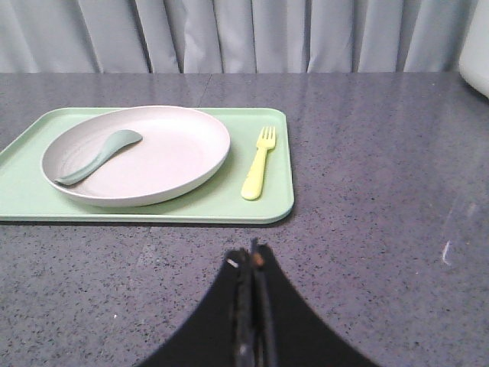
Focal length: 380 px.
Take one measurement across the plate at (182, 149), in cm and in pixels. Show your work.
True size ~ 21.6 cm
Edges: (43, 172), (229, 141)
Apparent size = sqrt((229 - 43)**2 + (172 - 141)**2) = 189 px
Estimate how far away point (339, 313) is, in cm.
29.7
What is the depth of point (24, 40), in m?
0.767
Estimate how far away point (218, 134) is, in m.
0.500
